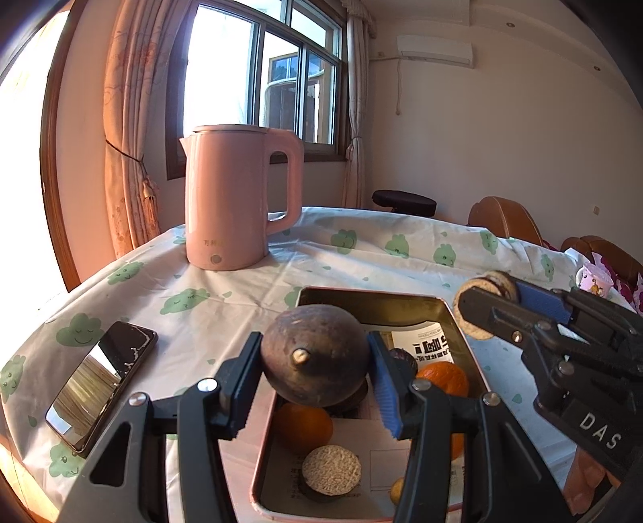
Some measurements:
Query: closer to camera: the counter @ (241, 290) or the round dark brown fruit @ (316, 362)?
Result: the round dark brown fruit
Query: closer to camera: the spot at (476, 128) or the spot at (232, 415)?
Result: the spot at (232, 415)
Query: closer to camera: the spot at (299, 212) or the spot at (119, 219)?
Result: the spot at (299, 212)
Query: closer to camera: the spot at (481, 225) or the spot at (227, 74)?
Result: the spot at (227, 74)
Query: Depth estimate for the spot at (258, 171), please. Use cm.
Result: approximately 32.9 cm
